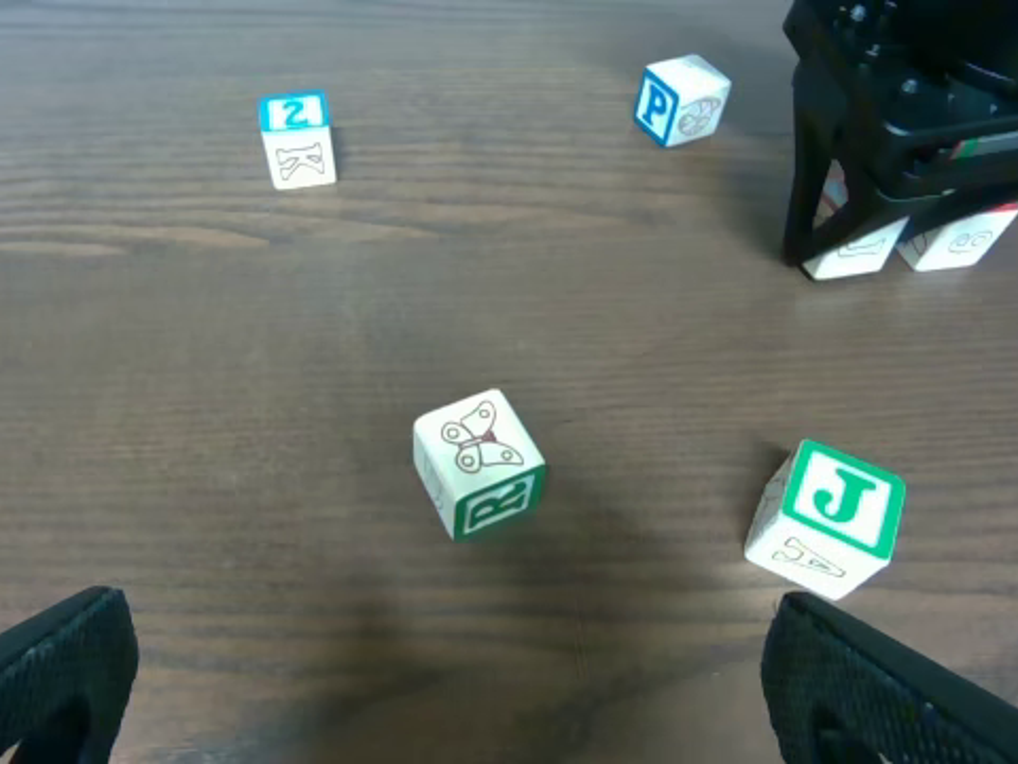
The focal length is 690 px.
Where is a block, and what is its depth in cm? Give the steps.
Pixel: (478, 459)
Edge pixels: (454, 404), (504, 521)
Apparent size = √((504 - 454)² + (521 - 404)²) = 127 px
Physical size ≈ 3.9 cm
Distance = focal length × physical size / apparent size = 690 × 3.9 / 127 = 21.2 cm
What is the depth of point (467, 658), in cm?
19.5
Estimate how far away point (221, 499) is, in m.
0.225
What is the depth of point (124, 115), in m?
0.357
